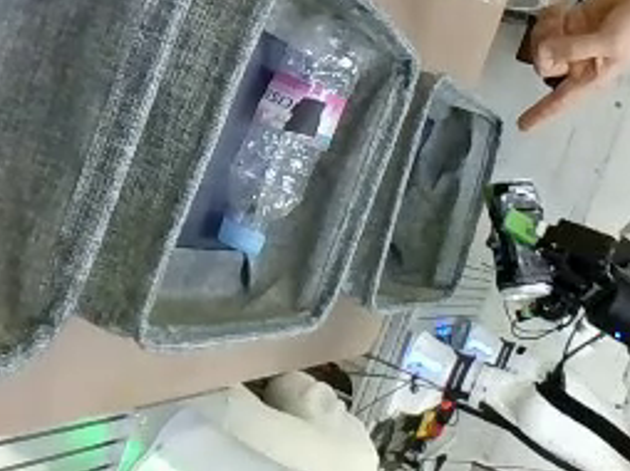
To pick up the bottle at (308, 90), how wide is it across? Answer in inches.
2.0 inches
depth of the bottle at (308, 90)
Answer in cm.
58.1 centimetres
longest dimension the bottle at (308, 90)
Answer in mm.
162 millimetres
